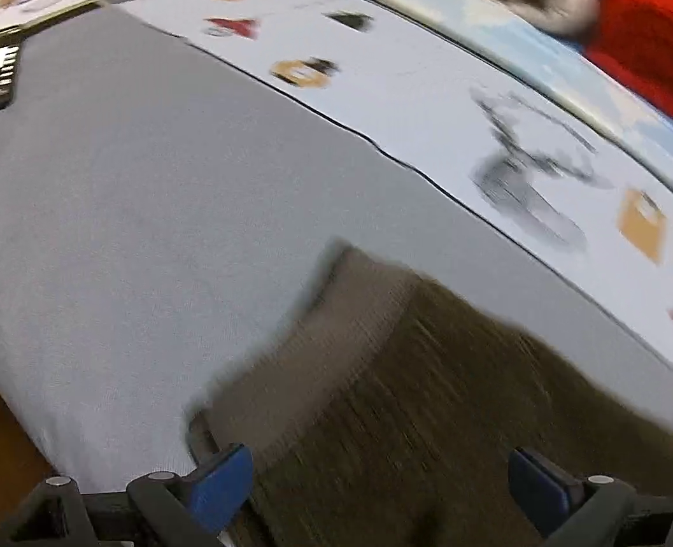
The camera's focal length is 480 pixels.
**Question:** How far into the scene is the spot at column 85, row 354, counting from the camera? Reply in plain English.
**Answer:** In camera coordinates, the spot at column 85, row 354 has a depth of 0.243 m.

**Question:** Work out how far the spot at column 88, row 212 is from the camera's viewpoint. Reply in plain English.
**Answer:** The z-distance from the camera to the spot at column 88, row 212 is 0.305 m.

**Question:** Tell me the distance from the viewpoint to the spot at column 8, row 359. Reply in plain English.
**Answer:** The distance from the camera to the spot at column 8, row 359 is 0.231 m.

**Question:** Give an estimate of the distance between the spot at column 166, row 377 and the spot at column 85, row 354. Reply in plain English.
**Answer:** The estimated distance from the spot at column 85, row 354 to the spot at column 166, row 377 is 0.052 m.

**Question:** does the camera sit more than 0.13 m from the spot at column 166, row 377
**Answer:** Yes

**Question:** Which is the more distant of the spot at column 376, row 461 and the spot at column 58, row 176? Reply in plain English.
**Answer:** From the camera's viewpoint, the farther of the spot at column 376, row 461 and the spot at column 58, row 176 is the spot at column 58, row 176.

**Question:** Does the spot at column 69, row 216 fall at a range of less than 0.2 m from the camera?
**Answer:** No

